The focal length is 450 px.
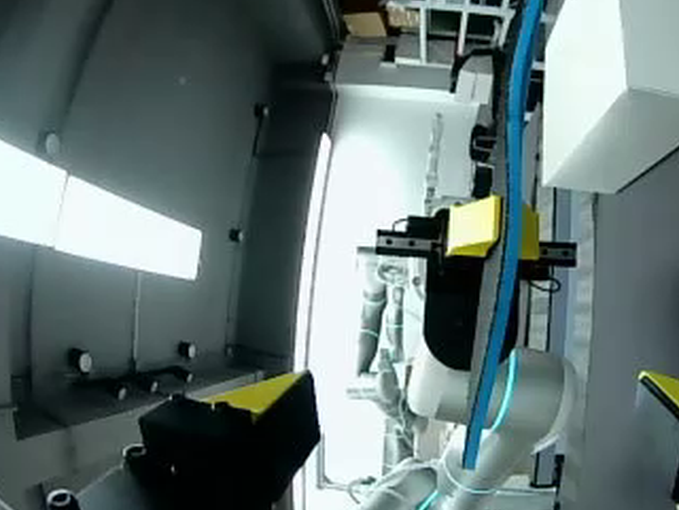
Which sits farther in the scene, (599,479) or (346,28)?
(346,28)

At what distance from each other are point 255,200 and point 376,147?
1566 millimetres

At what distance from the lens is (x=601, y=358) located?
0.71 metres

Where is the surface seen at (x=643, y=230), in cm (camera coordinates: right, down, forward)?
(45.9, -3.2, 56.5)

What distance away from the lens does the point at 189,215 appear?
13.424ft

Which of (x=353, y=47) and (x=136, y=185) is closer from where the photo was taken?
(x=136, y=185)

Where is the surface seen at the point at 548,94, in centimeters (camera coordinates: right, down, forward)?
(37.4, -29.8, 71.7)

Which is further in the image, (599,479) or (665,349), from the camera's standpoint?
(599,479)

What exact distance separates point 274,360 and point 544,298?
4272 millimetres

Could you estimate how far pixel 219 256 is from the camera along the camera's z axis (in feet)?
15.56

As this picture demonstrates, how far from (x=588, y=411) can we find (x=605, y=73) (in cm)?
64.8

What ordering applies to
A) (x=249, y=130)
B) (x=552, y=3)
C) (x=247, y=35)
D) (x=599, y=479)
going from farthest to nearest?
(x=249, y=130) → (x=247, y=35) → (x=552, y=3) → (x=599, y=479)

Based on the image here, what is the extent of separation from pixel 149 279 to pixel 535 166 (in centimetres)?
318.3

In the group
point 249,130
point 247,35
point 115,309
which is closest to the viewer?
point 115,309

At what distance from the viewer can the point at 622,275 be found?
644mm

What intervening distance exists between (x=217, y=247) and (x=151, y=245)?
8.500 ft

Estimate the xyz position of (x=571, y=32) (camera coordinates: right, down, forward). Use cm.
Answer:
(34.7, -35.3, 56.8)

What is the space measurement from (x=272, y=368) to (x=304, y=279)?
44.16 inches

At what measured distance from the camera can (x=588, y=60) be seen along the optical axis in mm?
482

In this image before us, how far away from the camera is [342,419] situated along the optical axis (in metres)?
4.94

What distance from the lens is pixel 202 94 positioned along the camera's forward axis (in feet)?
12.73

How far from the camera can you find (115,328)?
122.76 inches

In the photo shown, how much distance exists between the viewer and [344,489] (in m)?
1.99
